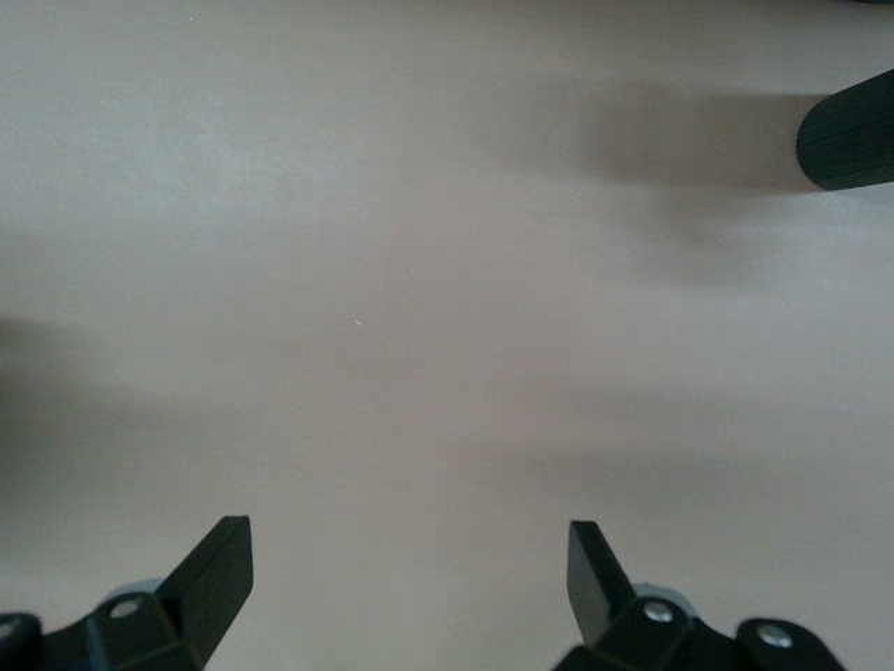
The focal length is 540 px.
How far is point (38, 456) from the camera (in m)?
0.580
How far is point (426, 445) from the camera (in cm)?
58.5
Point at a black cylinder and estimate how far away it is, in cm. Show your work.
Position in the image: (848, 133)
Edges: (844, 90), (844, 189)
Apparent size = 189 - 90 = 99 px
Physical size ≈ 9.0 cm
Distance = focal length * physical size / apparent size = 540 * 9.0 / 99 = 49.1 cm
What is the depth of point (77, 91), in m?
0.521
